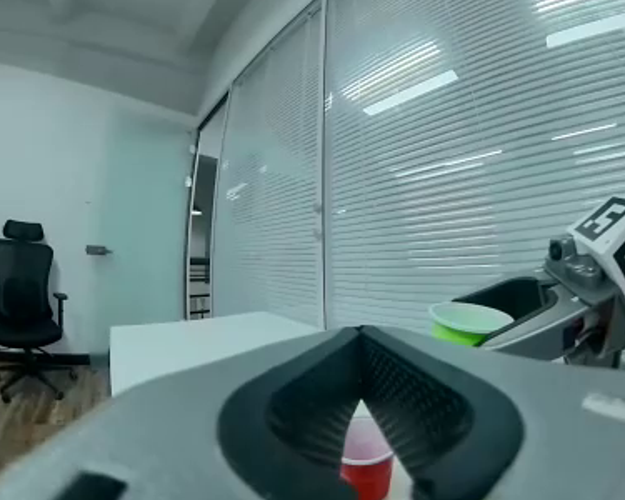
What's the camera depth reading for the spot at pixel <177, 224>?
About 2.51 m
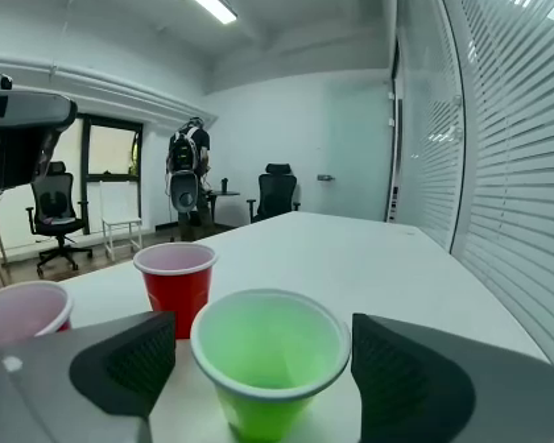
What's the camera depth reading for the spot at pixel <445, 264>?
About 0.42 m
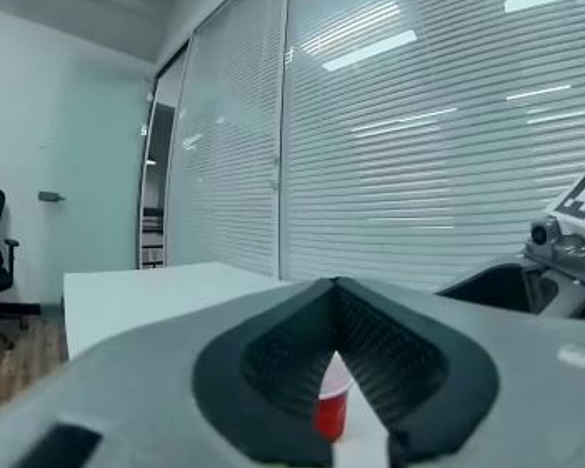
What's the camera depth reading for the spot at pixel <324, 268>?
About 0.80 m
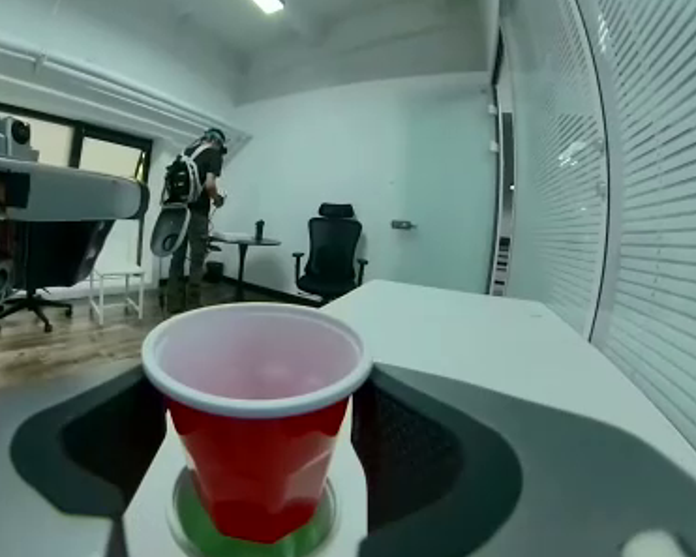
What's the camera depth reading for the spot at pixel <201, 92>?
About 2.80 m
